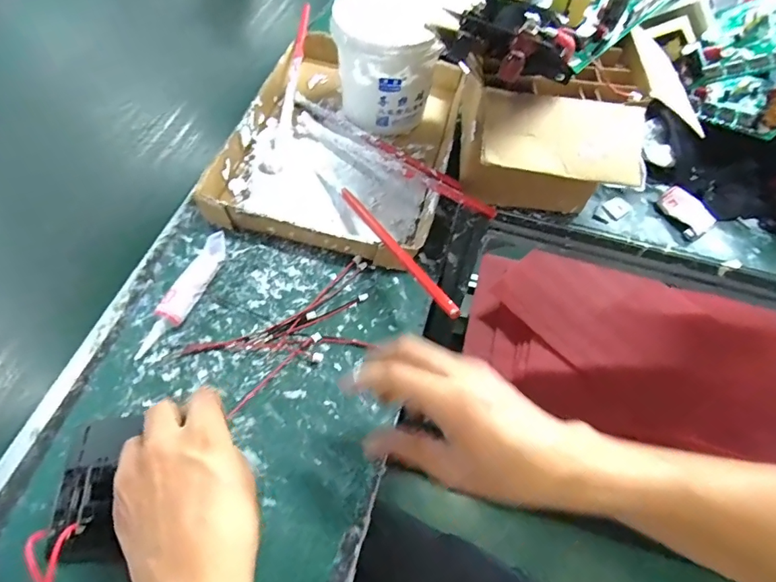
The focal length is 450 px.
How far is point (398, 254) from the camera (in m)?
0.414
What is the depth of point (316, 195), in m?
0.521
